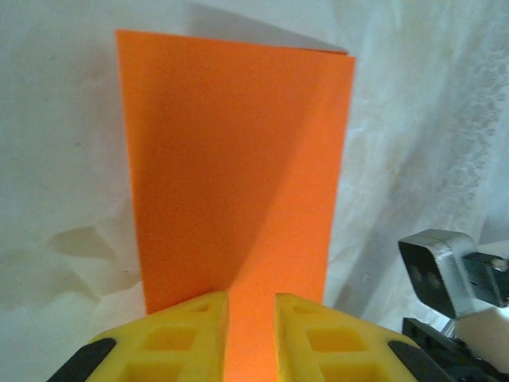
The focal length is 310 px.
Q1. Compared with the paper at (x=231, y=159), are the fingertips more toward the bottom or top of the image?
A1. Bottom

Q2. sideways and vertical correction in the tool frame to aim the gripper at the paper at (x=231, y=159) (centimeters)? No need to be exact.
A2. 1 cm to the left, 4 cm up

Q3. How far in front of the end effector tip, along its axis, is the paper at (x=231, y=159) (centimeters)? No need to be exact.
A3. Approximately 2 cm

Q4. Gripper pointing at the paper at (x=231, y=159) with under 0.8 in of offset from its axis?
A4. No

